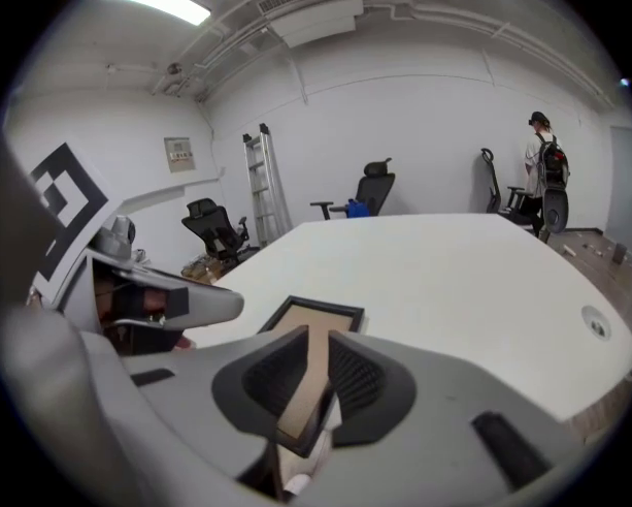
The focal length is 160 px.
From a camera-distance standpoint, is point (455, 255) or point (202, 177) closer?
point (455, 255)

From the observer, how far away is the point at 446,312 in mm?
157

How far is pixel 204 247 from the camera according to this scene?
7.390 feet

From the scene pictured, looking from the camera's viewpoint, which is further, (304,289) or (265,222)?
(265,222)

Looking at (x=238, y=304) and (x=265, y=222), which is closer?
(x=238, y=304)

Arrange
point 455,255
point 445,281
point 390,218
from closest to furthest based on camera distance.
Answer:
point 445,281 → point 455,255 → point 390,218

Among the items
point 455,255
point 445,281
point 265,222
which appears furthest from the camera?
point 265,222

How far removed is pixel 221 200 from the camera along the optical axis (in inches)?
97.70

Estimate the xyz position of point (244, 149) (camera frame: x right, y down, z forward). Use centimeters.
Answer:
(-105.3, -152.8, 190.9)

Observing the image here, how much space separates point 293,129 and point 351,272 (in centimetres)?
230.9

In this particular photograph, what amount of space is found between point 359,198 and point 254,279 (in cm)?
147.5

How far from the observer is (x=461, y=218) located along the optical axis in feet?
1.287

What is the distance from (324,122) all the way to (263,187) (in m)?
1.270

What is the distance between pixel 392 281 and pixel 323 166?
6.756ft

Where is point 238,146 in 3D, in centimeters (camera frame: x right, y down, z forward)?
(-125.5, -172.5, 205.1)

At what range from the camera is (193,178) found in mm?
1922

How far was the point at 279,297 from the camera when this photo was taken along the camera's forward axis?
26.4cm

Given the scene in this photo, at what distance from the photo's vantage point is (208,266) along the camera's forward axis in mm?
2116

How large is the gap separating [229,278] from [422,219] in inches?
23.71

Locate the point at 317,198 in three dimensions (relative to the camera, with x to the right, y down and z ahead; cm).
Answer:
(1.3, -77.6, 212.6)

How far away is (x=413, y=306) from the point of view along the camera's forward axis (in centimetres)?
18.5

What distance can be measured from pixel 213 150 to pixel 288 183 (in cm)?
164.3

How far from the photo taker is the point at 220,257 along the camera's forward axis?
178.6 centimetres
